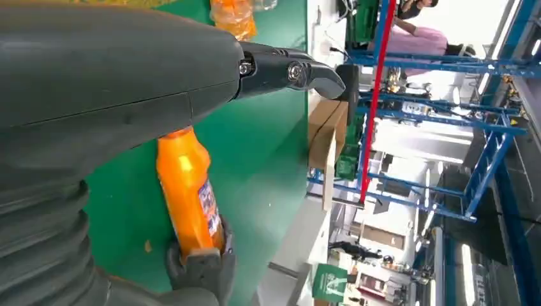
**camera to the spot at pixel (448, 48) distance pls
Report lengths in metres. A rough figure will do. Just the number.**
2.51

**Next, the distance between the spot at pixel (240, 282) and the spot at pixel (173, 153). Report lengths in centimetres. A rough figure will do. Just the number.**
57

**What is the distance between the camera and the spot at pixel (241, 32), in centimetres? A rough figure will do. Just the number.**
52

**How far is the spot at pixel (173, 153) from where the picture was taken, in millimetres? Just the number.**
365

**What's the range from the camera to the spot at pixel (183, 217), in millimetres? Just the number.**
395

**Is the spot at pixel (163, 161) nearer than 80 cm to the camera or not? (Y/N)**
Y

